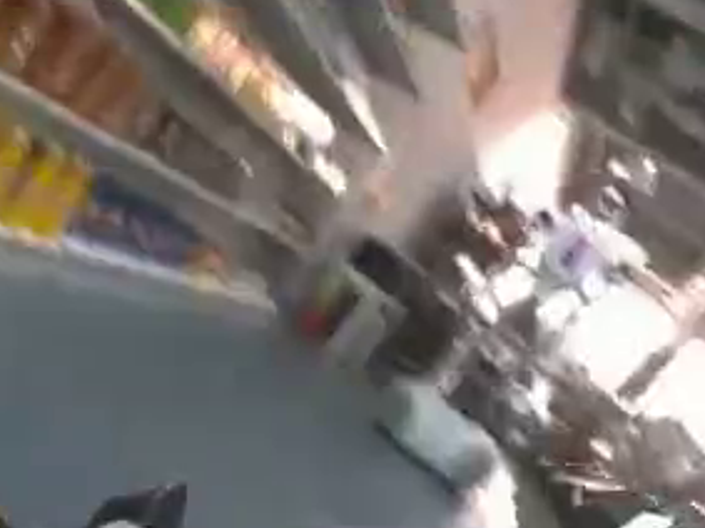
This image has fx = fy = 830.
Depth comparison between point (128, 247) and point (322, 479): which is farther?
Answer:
Point (128, 247).
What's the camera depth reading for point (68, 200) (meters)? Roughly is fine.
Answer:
2.3 meters.
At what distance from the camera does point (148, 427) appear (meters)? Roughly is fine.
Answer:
1.9 meters.
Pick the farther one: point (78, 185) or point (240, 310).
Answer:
Point (240, 310).
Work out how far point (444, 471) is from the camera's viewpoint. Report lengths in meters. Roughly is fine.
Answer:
3.8 meters.
